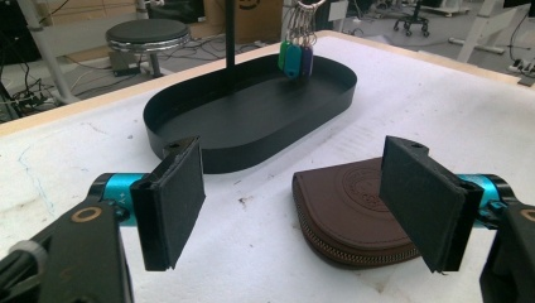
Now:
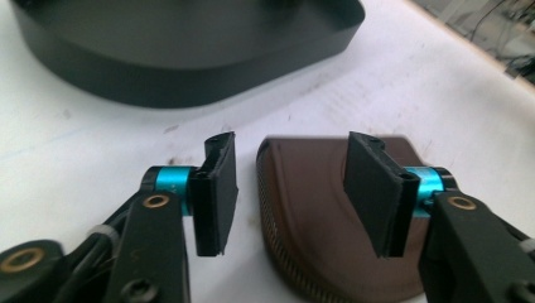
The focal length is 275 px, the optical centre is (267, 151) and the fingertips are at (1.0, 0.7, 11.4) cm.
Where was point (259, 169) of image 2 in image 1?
[294, 195]
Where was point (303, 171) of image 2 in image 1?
[318, 188]
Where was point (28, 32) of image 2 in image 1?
[151, 140]
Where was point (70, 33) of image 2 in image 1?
[169, 137]
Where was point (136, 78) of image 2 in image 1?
[213, 156]
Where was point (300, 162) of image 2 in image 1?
[316, 183]
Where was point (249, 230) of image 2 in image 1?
[293, 231]
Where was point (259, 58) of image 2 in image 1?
[283, 128]
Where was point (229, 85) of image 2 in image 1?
[267, 149]
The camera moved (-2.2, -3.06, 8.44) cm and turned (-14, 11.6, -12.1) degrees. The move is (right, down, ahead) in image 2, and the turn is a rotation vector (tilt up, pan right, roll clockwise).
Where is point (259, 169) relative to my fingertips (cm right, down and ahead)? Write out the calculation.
Same point in image 1: (294, 195)
Lens distortion: small
Corrected for the turn = (294, 195) rotated by (14, -11.6, 12.1) degrees = (236, 126)
Parallax in y = 126 - 169 = -43 px
Pixels from centre = 126 - 151 = -25 px
Depth = (focal length · move down - pixels from centre · move ahead) / parallax = (275 · (-3.06) - (-25) · 8.44) / (-43) = (-841.5 - (-211)) / (-43) = -630.5 / (-43) = 14.7 cm
Right of the camera = (x - centre x) · depth / focal length = (259 - 267) · 14.7 / 275 = -0.4 cm
Down from the camera = (y - centre y) · depth / focal length = (169 - 151) · 14.7 / 275 = 1.0 cm
Offset = (right, down, depth) - fingertips = (-0.4, 1.0, 14.7) - (1.0, 0.7, 11.4) = (-1.4, 0.3, 3.3) cm
Between the fingers? no
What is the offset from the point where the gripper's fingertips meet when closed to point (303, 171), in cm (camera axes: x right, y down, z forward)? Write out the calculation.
Same point in image 1: (318, 188)
Lens distortion: small
Corrected for the turn = (318, 188) rotated by (14, -11.6, 12.1) degrees = (260, 125)
Parallax in y = 125 - 171 = -46 px
Pixels from centre = 125 - 151 = -26 px
Depth = (focal length · move down - pixels from centre · move ahead) / parallax = (275 · (-3.06) - (-26) · 8.44) / (-46) = (-841.5 - (-219.44)) / (-46) = -622.06 / (-46) = 13.5 cm
Right of the camera = (x - centre x) · depth / focal length = (303 - 267) · 13.5 / 275 = 1.8 cm
Down from the camera = (y - centre y) · depth / focal length = (171 - 151) · 13.5 / 275 = 1.0 cm
Offset = (right, down, depth) - fingertips = (1.8, 1.0, 13.5) - (1.0, 0.7, 11.4) = (0.8, 0.3, 2.1) cm
Between the fingers? no
